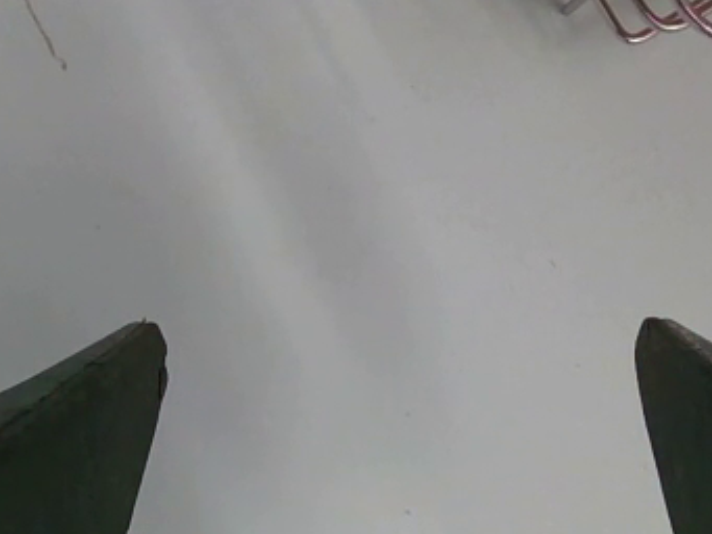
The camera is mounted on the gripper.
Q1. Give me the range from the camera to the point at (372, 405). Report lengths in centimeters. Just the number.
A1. 27.0

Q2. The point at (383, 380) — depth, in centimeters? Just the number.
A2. 27.0

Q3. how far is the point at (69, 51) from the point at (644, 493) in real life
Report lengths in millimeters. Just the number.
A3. 242

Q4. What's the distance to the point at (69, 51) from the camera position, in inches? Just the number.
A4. 10.1

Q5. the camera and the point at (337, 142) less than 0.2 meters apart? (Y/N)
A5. N

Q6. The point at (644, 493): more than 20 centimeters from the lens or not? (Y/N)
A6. Y

